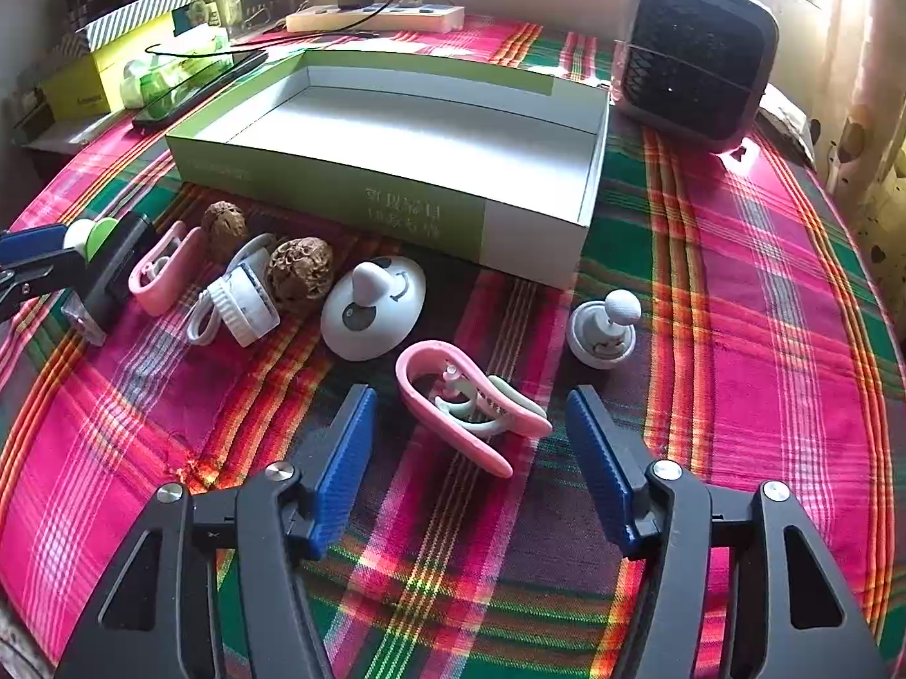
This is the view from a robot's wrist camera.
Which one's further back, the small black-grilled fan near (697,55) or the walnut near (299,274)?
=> The small black-grilled fan lies farther out.
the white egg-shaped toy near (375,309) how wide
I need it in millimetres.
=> Somewhere near 42mm.
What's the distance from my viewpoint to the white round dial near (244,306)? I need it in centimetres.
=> Looks like 12.0cm.
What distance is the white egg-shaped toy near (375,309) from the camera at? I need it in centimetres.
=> Approximately 12.5cm.
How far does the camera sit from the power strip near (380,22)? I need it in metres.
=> Approximately 0.403m.
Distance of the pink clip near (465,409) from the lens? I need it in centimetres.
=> 11.2cm, roughly.
